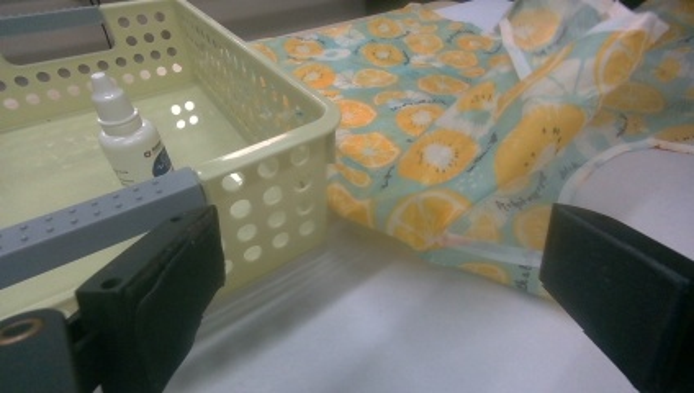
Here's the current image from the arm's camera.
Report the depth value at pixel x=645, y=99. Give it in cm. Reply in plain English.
Pixel x=645, y=99 has a depth from the camera of 28.4 cm.

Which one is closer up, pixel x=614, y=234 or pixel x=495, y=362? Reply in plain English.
Of pixel x=495, y=362 and pixel x=614, y=234, the one nearer the lens is pixel x=614, y=234.

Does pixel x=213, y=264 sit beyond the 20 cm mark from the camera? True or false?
false

